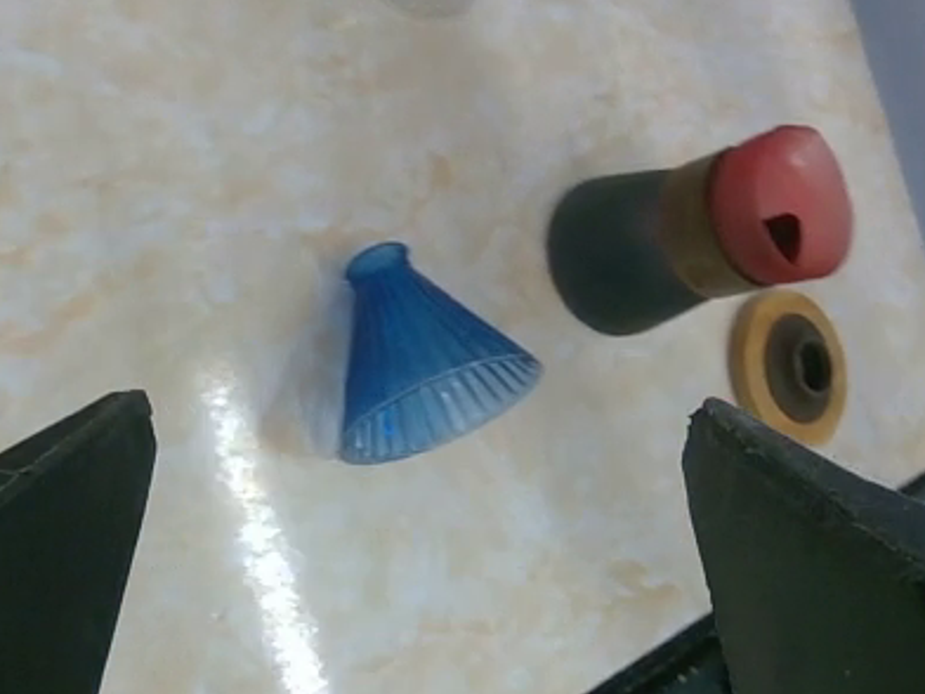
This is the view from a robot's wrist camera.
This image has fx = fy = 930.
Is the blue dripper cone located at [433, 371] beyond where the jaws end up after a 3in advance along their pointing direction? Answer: Yes.
